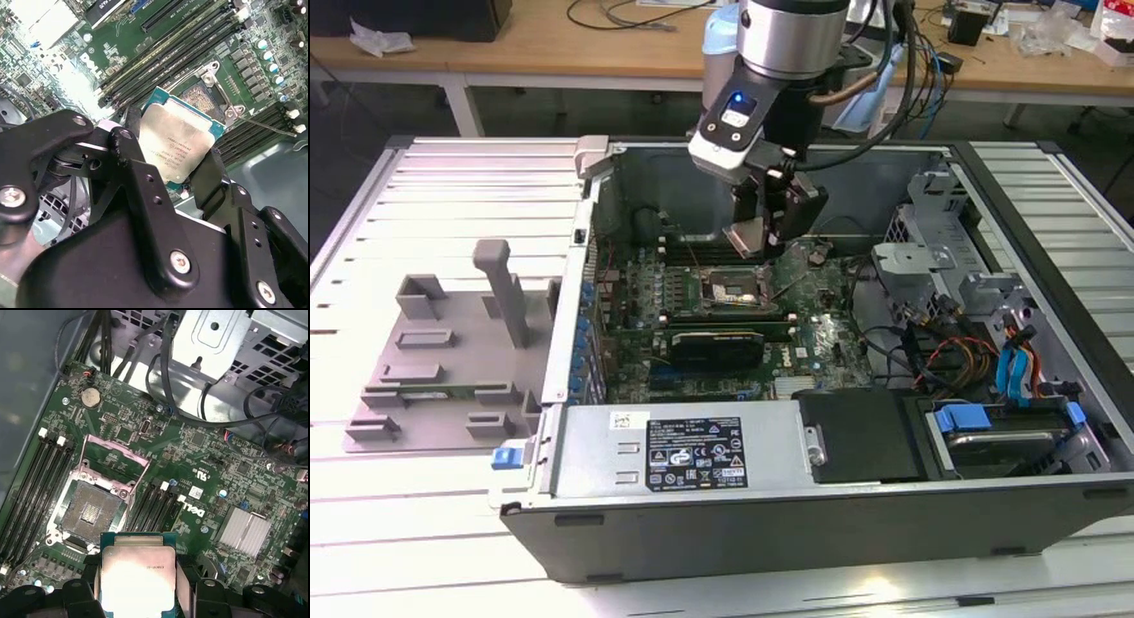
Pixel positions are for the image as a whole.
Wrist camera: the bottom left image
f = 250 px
> longest dimension the open socket at x=90, y=511
12.5 cm
> Does the heatsink at x=244, y=531 fit in 8.6 cm of space side to side? True or false?
True
> Before I do anything, I need to know how wide the open socket at x=90, y=511 is.
7.6 cm
> Determine whether the open socket at x=90, y=511 or the cpu at x=137, y=574 is closer to the camera.
The cpu
> how far away is the heatsink at x=244, y=531 from the camera in this shot
26.9 cm
> How far apart, point to point, are the cpu at x=137, y=574 and the heatsink at x=244, y=531?
17.5 cm
